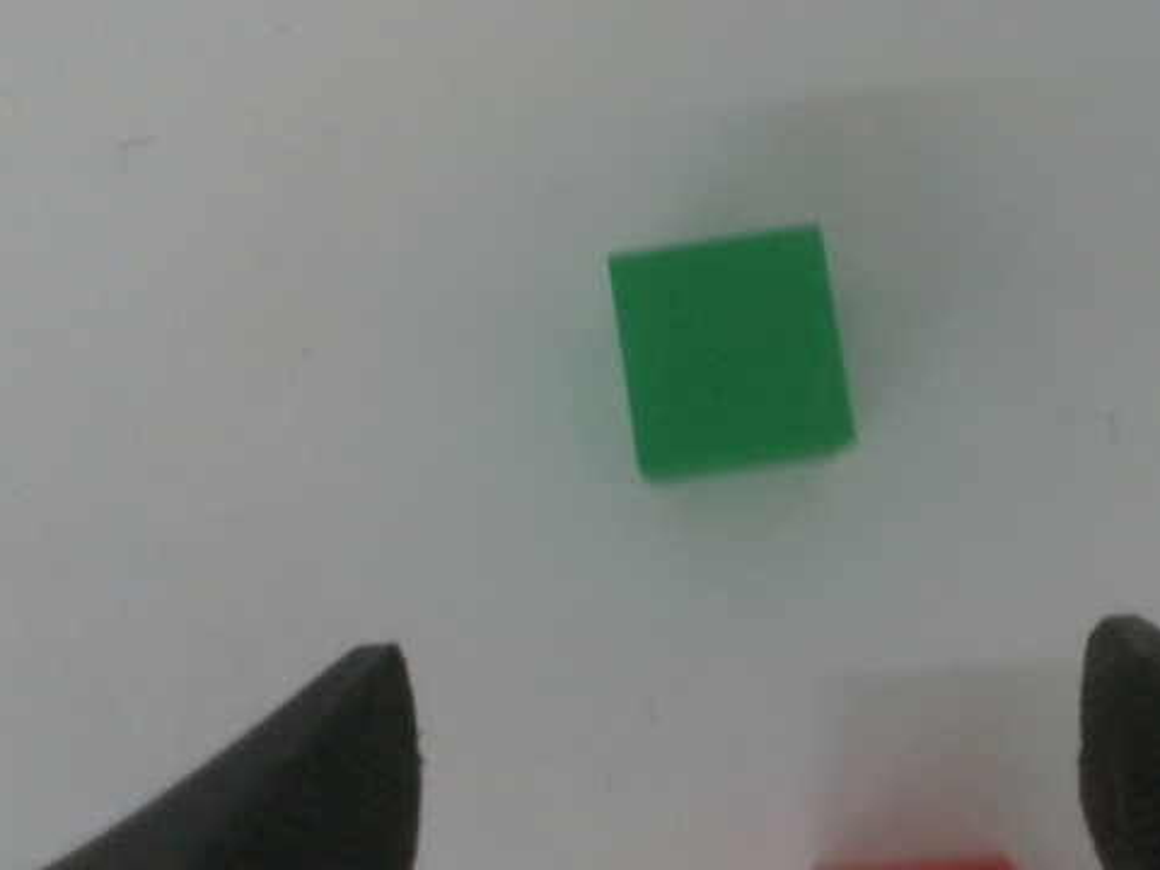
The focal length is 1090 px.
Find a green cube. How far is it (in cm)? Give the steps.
Pixel: (723, 305)
Endpoints: (715, 239), (748, 464)
Size in the image = sqrt((748 - 715)^2 + (464 - 239)^2) = 227 px
Real size: about 5.3 cm
Depth = focal length * real size / size in the image = 1090 * 5.3 / 227 = 25.4 cm
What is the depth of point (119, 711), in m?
0.291
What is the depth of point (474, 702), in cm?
29.1
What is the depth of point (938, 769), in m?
0.287
